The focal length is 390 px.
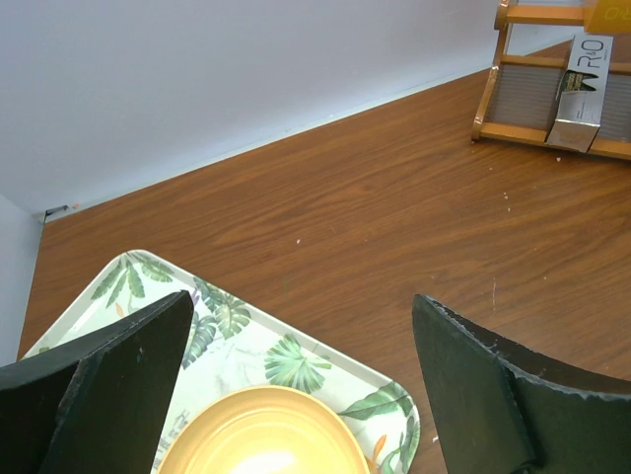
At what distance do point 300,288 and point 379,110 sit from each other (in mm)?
334

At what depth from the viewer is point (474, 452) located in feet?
0.30

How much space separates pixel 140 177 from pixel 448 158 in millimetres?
495

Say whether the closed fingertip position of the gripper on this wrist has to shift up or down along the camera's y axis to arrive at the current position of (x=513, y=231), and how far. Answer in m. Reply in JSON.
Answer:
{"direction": "up", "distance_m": 0.035}

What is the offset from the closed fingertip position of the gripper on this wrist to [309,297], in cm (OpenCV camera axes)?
(-0.7, 4.3, 30.7)

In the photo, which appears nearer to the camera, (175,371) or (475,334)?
(475,334)

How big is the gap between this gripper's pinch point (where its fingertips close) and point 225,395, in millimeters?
268

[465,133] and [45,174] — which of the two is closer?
[465,133]

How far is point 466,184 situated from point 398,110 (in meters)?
0.19

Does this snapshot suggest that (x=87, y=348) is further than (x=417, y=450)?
No

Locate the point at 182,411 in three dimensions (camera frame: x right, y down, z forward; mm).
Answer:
(-145, 178, 398)

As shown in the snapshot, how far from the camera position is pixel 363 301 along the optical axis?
43.9 centimetres

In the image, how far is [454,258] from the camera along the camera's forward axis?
44.9cm

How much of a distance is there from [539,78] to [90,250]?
0.72 m

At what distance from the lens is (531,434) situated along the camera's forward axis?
0.07 m

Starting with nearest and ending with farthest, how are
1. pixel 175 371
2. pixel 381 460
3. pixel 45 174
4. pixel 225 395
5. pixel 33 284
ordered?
pixel 175 371
pixel 381 460
pixel 225 395
pixel 33 284
pixel 45 174

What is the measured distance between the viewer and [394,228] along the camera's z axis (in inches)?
19.17

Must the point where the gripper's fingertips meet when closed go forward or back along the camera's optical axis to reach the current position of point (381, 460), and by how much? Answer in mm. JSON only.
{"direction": "forward", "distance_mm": 195}

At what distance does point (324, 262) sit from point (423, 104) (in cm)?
32.0

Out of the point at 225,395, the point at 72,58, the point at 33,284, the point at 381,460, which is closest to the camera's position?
the point at 381,460

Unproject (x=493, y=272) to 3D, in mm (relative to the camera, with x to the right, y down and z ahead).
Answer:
(193, 36, 430)

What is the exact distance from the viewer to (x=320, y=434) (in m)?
0.35

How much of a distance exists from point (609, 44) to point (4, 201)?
91.7 cm

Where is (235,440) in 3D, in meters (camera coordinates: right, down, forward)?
(-0.083, 0.192, 0.366)

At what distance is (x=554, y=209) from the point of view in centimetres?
45.9

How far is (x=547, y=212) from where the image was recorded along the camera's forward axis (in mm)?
459

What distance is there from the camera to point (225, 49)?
1.749 feet
